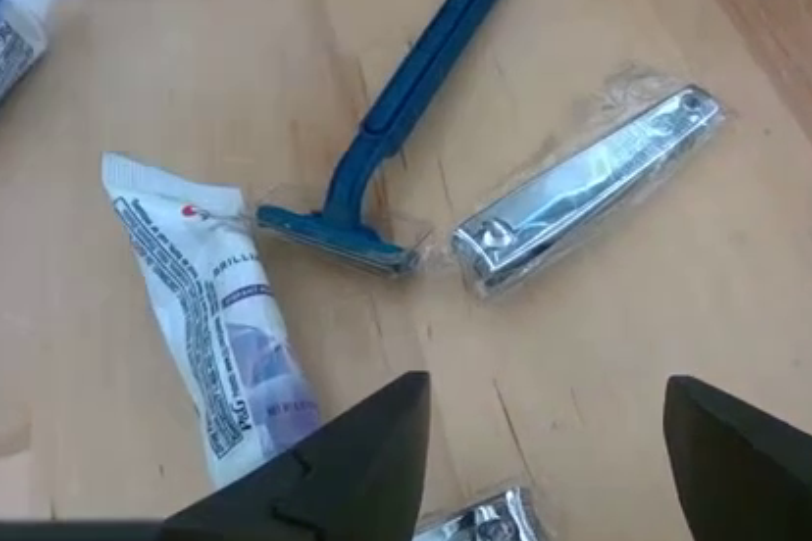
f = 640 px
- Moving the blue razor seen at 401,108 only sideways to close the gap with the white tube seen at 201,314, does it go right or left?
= left
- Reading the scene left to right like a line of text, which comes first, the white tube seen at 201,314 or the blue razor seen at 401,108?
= the white tube
